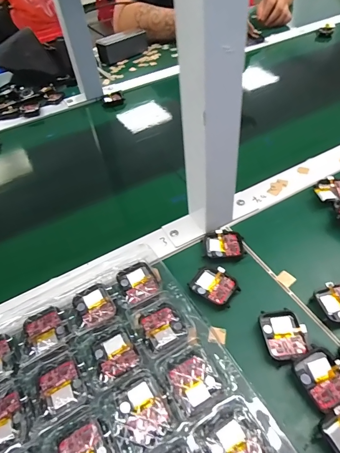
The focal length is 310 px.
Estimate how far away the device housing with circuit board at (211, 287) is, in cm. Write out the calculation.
Opposite edges: (197, 272), (231, 298)
Real size ≈ 4.4 cm
Size in the image = sqrt((231 - 197)^2 + (298 - 272)^2) = 43 px
Distance from the camera = focal length * real size / size in the image = 310 * 4.4 / 43 = 31.7 cm
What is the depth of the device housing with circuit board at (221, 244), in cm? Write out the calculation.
Opposite edges: (203, 244), (243, 244)
Real size ≈ 4.5 cm
Size in the image = 243 - 203 = 40 px
Distance from the camera = focal length * real size / size in the image = 310 * 4.5 / 40 = 34.9 cm
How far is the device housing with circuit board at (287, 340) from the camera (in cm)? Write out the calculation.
Opposite edges: (277, 311), (294, 360)
Real size ≈ 4.6 cm
Size in the image = sqrt((294 - 277)^2 + (360 - 311)^2) = 52 px
Distance from the camera = focal length * real size / size in the image = 310 * 4.6 / 52 = 27.4 cm
